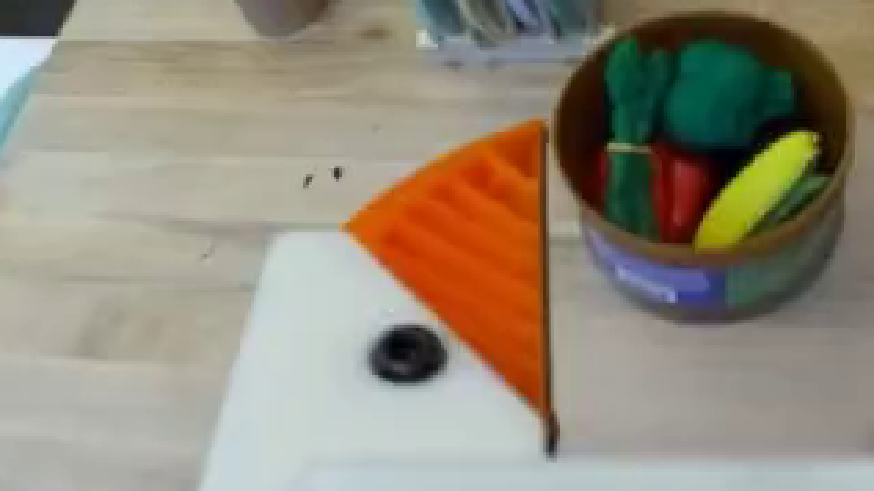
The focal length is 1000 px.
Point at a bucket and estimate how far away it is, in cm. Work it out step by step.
Position in the image: (723, 282)
Edges: (704, 12), (704, 318)
Size in pixels = 318 - 12 = 306 px
Physical size ~ 15.1 cm
Depth = focal length * physical size / size in pixels = 1000 * 15.1 / 306 = 49.3 cm
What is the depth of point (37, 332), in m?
0.588
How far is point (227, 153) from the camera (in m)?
0.639
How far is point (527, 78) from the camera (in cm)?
62.8
